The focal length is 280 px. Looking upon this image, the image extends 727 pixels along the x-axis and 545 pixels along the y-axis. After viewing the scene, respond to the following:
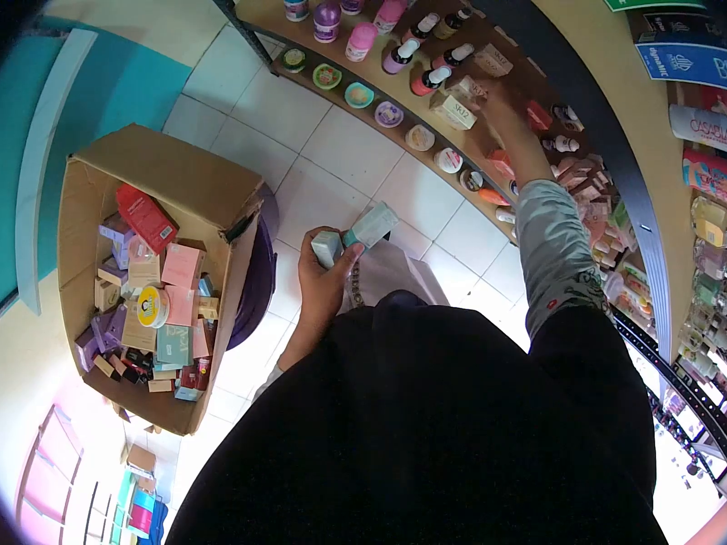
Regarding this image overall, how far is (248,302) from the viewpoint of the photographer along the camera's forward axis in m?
0.579

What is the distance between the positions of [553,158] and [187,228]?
75.4cm

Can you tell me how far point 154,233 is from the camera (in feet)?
1.377

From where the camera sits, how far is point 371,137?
87.0 centimetres

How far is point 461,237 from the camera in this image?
1079mm

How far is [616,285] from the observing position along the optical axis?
1.767ft

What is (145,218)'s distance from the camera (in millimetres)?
406

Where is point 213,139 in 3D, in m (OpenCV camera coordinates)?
(-0.516, -0.461, 0.780)

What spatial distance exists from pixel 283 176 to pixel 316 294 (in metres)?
0.698

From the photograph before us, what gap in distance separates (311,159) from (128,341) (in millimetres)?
773

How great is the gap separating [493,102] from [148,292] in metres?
0.701

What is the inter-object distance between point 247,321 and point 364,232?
0.404 m

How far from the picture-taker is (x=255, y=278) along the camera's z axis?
1.841ft

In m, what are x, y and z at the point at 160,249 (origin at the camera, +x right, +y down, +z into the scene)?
(-0.395, -0.049, 0.438)

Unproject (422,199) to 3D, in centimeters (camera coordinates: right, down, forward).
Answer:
(21.9, -27.5, 100.6)

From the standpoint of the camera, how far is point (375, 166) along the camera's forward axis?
919 millimetres

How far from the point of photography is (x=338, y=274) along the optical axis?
34.3cm
